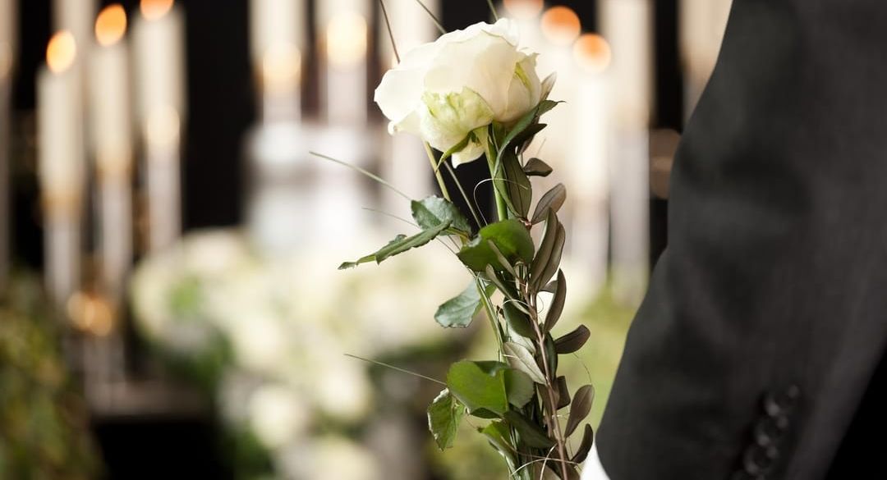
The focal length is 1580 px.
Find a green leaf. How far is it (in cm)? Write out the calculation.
Location: (399, 245)
Edge pixels: (340, 269), (449, 226)
Apparent size = √((449 − 340)² + (269 − 226)²) = 117 px
Physical size ≈ 5.7 cm
Depth = focal length × physical size / apparent size = 1580 × 5.7 / 117 = 77.0 cm
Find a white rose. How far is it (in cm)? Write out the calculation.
Location: (461, 88)
Edge pixels: (386, 116), (535, 59)
Apparent size = √((535 − 386)² + (116 − 59)²) = 160 px
Physical size ≈ 7.9 cm
Depth = focal length × physical size / apparent size = 1580 × 7.9 / 160 = 78.0 cm
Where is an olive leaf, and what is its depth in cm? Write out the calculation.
Location: (548, 252)
Edge pixels: (536, 288), (556, 213)
Apparent size = √((556 − 536)² + (288 − 213)²) = 78 px
Physical size ≈ 3.8 cm
Depth = focal length × physical size / apparent size = 1580 × 3.8 / 78 = 77.0 cm
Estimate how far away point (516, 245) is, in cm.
76.1
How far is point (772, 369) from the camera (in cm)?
71.4
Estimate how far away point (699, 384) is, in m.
0.719
